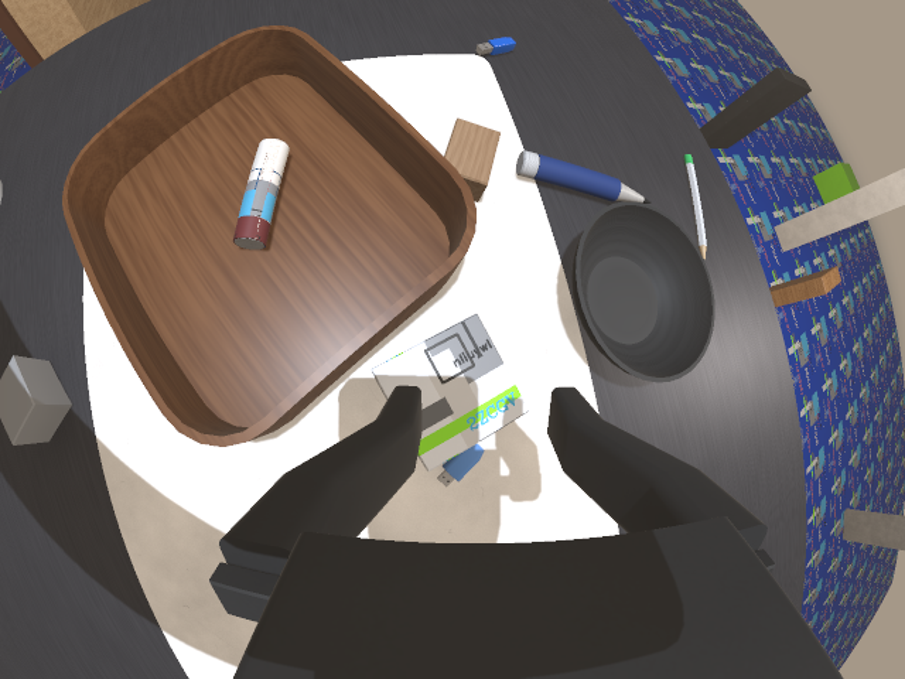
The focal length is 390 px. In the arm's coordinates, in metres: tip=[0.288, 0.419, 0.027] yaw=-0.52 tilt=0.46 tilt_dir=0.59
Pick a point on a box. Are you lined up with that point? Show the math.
Box: pixel (456, 389)
Going straight down, the gripper lands at: (447, 406)
Gap right in the picture: about 0.005 m
Gap up in the picture: about 0.010 m
Picture right, in the arm's axes = (cos(yaw), sin(yaw)) = (cos(-0.52), sin(-0.52)) = (0.868, -0.497)
Picture up, in the arm's axes = (-sin(yaw), cos(yaw)) = (0.497, 0.868)
Move = gap right * picture right + gap up * picture up = 0.005 * (0.868, -0.497) + 0.010 * (0.497, 0.868) = (0.009, 0.006) m
Target = tip + move = (0.288, 0.419) + (0.009, 0.006) = (0.297, 0.425) m
Distance to move = sqrt(0.009^2 + 0.006^2) = 0.011 m
Lined up (within 0.02 m)? 0.011 < 0.02, so yes
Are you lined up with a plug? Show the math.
Plug: pixel (460, 464)
Going straight down, the gripper lands at: (447, 406)
Gap right in the picture: about 0.010 m
Gap up in the picture: about -0.034 m
Picture right, in the arm's axes = (cos(yaw), sin(yaw)) = (cos(-0.52), sin(-0.52)) = (0.868, -0.497)
Picture up, in the arm's axes = (-sin(yaw), cos(yaw)) = (0.497, 0.868)
Move = gap right * picture right + gap up * picture up = 0.010 * (0.868, -0.497) + (-0.034) * (0.497, 0.868) = (-0.008, -0.034) m
Target = tip + move = (0.288, 0.419) + (-0.008, -0.034) = (0.280, 0.385) m
Distance to move = sqrt((-0.008)^2 + (-0.034)^2) = 0.035 m
Lined up (within 0.02 m)? 0.035 >= 0.02, so no
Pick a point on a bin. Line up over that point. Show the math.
Bin: pixel (316, 259)
Going straight down, the gripper lands at: (447, 406)
Gap right in the picture: about -0.078 m
Gap up in the picture: about 0.084 m
Picture right, in the arm's axes = (cos(yaw), sin(yaw)) = (cos(-0.52), sin(-0.52)) = (0.868, -0.497)
Picture up, in the arm's axes = (-sin(yaw), cos(yaw)) = (0.497, 0.868)
Move = gap right * picture right + gap up * picture up = -0.078 * (0.868, -0.497) + 0.084 * (0.497, 0.868) = (-0.026, 0.112) m
Target = tip + move = (0.288, 0.419) + (-0.026, 0.112) = (0.262, 0.531) m
Distance to move = sqrt((-0.026)^2 + 0.112^2) = 0.115 m
Already lined up (within 0.02 m)? 0.115 >= 0.02, so no
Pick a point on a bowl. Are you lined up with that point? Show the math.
Bowl: pixel (644, 292)
Going straight down, the gripper lands at: (447, 406)
Gap right in the picture: about 0.151 m
Gap up in the picture: about 0.081 m
Picture right, in the arm's axes = (cos(yaw), sin(yaw)) = (cos(-0.52), sin(-0.52)) = (0.868, -0.497)
Picture up, in the arm's axes = (-sin(yaw), cos(yaw)) = (0.497, 0.868)
Move = gap right * picture right + gap up * picture up = 0.151 * (0.868, -0.497) + 0.081 * (0.497, 0.868) = (0.171, -0.005) m
Target = tip + move = (0.288, 0.419) + (0.171, -0.005) = (0.459, 0.414) m
Distance to move = sqrt(0.171^2 + (-0.005)^2) = 0.171 m
Lined up (within 0.02 m)? 0.171 >= 0.02, so no
